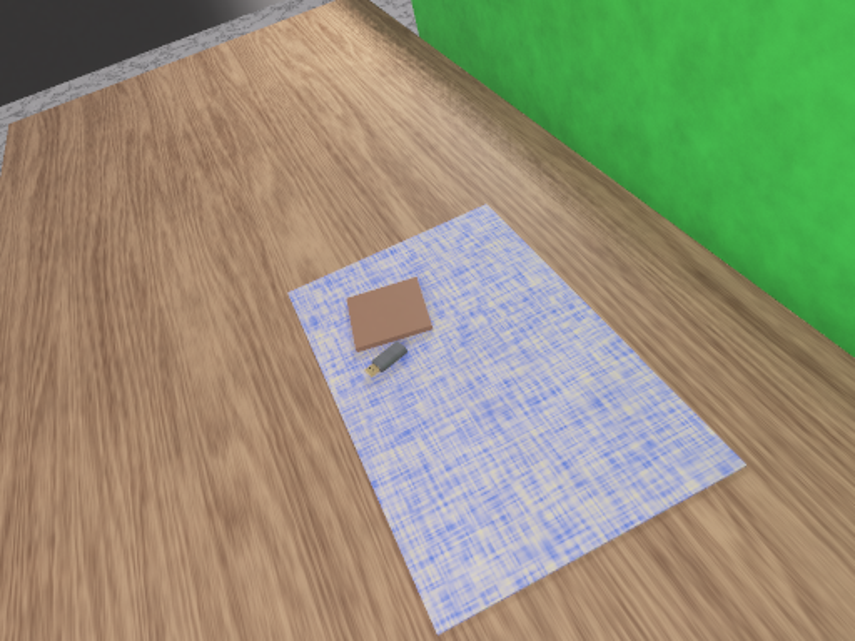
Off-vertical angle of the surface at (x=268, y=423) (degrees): 90°
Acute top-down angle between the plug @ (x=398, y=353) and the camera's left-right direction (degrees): 41°
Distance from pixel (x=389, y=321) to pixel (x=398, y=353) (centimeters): 5.6 cm
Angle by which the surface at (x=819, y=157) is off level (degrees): 90°
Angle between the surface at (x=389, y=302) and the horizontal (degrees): 0°
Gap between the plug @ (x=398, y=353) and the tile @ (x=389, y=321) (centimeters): 0.9 cm
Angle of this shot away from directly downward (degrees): 47°
